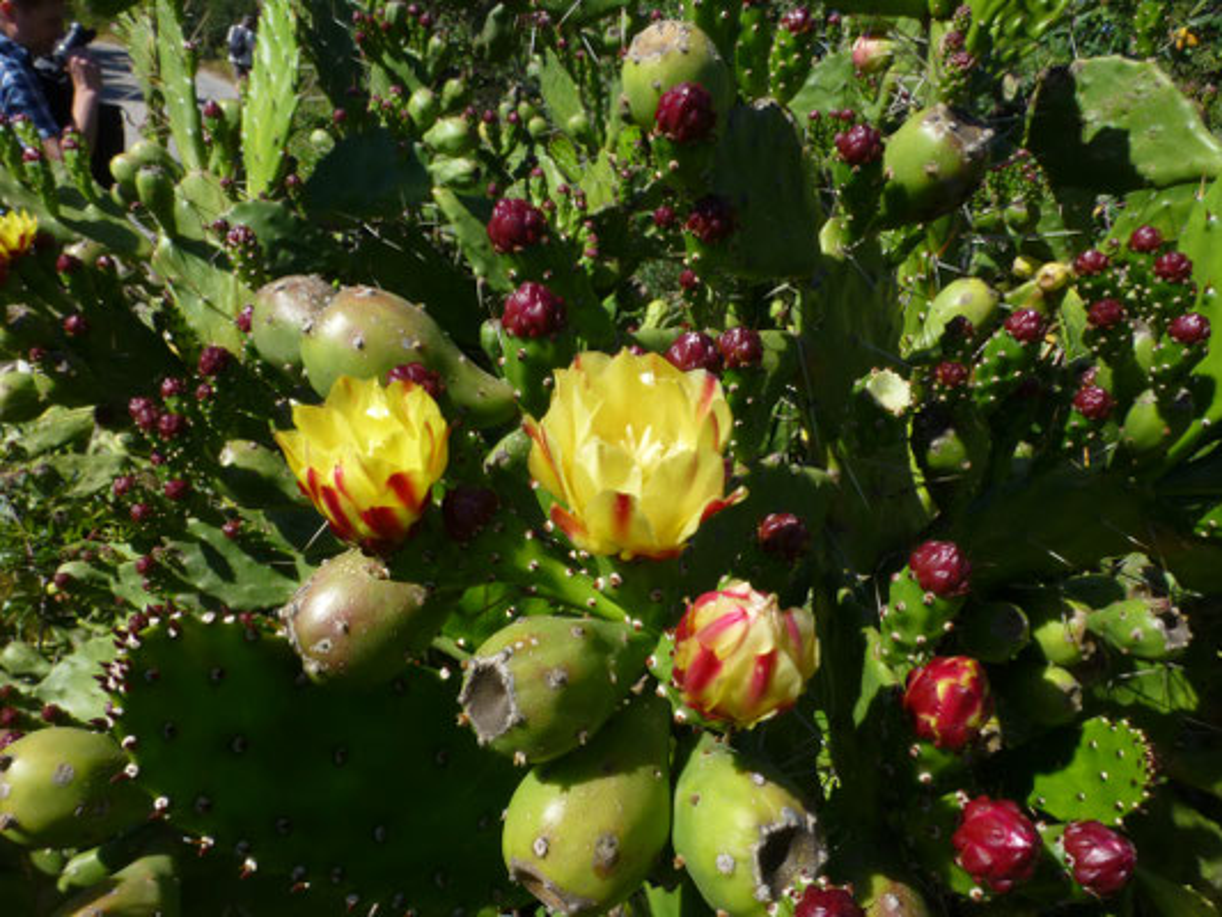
Give me the range from the camera to the flower bud @ (743,654). Answer in cm. Answer in a sentence.
From the lens, the flower bud @ (743,654) is about 34.6 cm away.
I'd like to know the distance between the green cactus pad @ (1092,773) and the unripe cactus fruit @ (549,684). Answer in cm. Answer in a sentence.
Going straight from the green cactus pad @ (1092,773) to the unripe cactus fruit @ (549,684) covers 24.6 cm.
Which object, the red prickly pear fruit @ (358,622) or the green cactus pad @ (1092,773), has more distance to the camera? Answer in a sentence.
Between the red prickly pear fruit @ (358,622) and the green cactus pad @ (1092,773), the more distant from the lens is the green cactus pad.
Please report the distance between the lens and the unripe cactus fruit @ (549,684). Answer in cm. Answer in a sentence.
Relative to the camera, the unripe cactus fruit @ (549,684) sits at a depth of 37.1 cm.
If I'm looking through this camera, how far away is the yellow cactus flower @ (631,452)? Answer in cm. Tell me briefly.
The yellow cactus flower @ (631,452) sits 35.5 cm from the camera.
Distance to pixel (177,319) exceeds distance to pixel (312,622) by how much? Answer in cm. Answer in a sentence.
Relative to the camera, pixel (177,319) is deeper than pixel (312,622) by 24.6 cm.
what's the real distance the yellow cactus flower @ (631,452) to the green prickly pear fruit @ (395,345)
Answer in cm. Answer in a sentence.
The distance of the yellow cactus flower @ (631,452) from the green prickly pear fruit @ (395,345) is about 10.9 cm.
